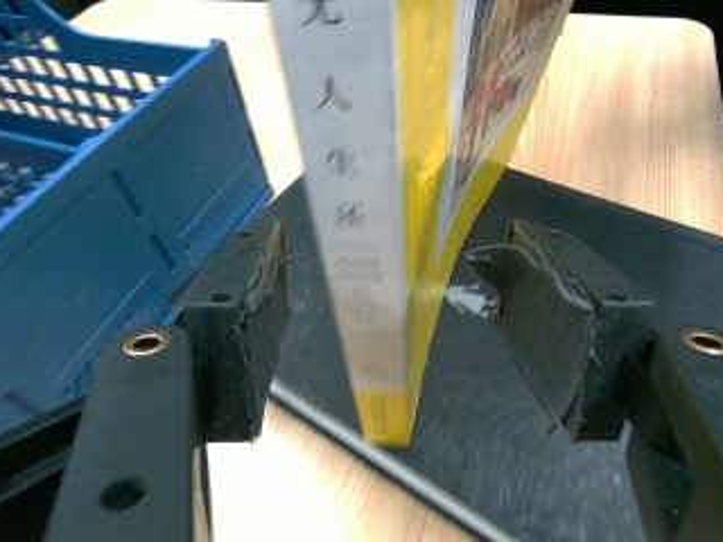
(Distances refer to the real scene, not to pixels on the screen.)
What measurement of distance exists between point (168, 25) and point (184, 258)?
34.8cm

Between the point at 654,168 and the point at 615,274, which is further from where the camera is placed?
the point at 654,168

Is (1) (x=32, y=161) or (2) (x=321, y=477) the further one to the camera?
(1) (x=32, y=161)

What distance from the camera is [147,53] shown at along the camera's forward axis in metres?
0.250

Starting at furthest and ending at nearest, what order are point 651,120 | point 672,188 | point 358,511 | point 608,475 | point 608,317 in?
point 651,120, point 672,188, point 358,511, point 608,475, point 608,317

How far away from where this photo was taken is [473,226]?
210 millimetres

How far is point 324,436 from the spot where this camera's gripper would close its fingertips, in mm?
116

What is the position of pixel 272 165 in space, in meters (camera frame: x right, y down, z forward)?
(-0.058, -0.068, 0.316)

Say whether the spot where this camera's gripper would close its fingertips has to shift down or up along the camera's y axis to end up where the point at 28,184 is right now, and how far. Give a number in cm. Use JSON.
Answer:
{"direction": "up", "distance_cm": 3.7}

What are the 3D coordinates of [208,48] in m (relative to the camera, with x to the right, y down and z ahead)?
(-0.069, -0.101, 0.221)

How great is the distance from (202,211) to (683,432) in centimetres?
22.6

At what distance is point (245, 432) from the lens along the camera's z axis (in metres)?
0.081

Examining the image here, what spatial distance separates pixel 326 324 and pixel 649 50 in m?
0.326

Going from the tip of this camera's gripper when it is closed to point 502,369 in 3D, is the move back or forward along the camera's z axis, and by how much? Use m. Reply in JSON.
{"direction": "forward", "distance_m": 0.059}

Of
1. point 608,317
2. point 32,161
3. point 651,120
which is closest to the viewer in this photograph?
point 608,317

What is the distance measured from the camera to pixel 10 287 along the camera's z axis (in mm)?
165

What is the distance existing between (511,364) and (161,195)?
16.2 cm

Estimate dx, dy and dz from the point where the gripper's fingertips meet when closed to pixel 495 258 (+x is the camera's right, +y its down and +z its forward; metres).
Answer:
(0.023, 0.002, -0.005)

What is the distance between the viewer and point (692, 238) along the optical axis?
0.192m

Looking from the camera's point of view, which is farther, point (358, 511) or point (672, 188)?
point (672, 188)

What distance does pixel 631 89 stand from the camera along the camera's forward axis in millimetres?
322

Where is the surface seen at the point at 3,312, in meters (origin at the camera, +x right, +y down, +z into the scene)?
(-0.121, 0.014, 0.165)

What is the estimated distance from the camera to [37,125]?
13.64 inches

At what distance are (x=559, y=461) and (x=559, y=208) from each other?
0.110 metres

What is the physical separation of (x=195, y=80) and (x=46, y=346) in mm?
126

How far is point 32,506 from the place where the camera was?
6.3cm

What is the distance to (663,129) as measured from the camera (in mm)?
293
